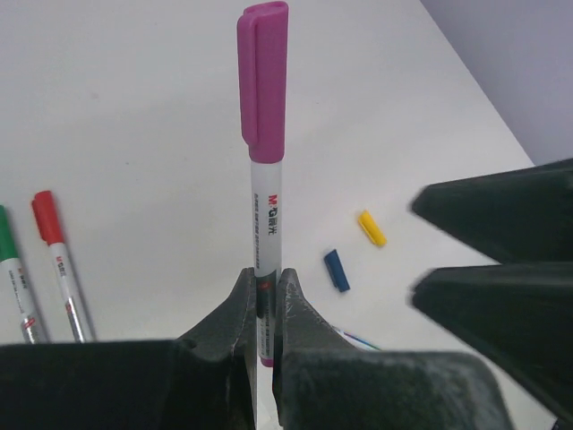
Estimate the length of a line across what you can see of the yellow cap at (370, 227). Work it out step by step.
Real span: about 4.0 cm
Opposite edges: (361, 214), (382, 245)
Apparent span = sqrt((382 - 361)^2 + (245 - 214)^2) = 37 px
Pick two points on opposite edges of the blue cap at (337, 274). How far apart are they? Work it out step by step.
Real span: about 3.9 cm
Opposite edges: (329, 253), (344, 292)
Apparent span = sqrt((344 - 329)^2 + (292 - 253)^2) = 42 px
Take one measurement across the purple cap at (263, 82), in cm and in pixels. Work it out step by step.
Real span: about 1.2 cm
Opposite edges: (239, 82), (285, 82)
Apparent span = 285 - 239 = 46 px
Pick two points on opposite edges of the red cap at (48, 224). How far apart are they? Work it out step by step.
Real span: about 4.0 cm
Opposite edges: (40, 192), (53, 243)
Apparent span = sqrt((53 - 40)^2 + (243 - 192)^2) = 53 px
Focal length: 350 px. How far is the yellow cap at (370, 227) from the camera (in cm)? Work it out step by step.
Distance from the camera = focal length * real span / apparent span = 350 * 4.0 / 37 = 37.8 cm
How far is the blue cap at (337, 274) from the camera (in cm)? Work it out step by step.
Distance from the camera = focal length * real span / apparent span = 350 * 3.9 / 42 = 32.5 cm
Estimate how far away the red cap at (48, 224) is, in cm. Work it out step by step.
Distance from the camera = focal length * real span / apparent span = 350 * 4.0 / 53 = 26.4 cm
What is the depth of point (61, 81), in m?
0.30
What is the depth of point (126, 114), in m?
0.31
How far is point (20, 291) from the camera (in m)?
0.23
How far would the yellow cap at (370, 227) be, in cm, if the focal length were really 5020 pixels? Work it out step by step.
Distance from the camera = focal length * real span / apparent span = 5020 * 4.0 / 37 = 542.7 cm
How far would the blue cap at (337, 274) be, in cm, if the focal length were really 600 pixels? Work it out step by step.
Distance from the camera = focal length * real span / apparent span = 600 * 3.9 / 42 = 55.7 cm
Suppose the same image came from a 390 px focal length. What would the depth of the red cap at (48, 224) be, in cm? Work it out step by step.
Distance from the camera = focal length * real span / apparent span = 390 * 4.0 / 53 = 29.4 cm
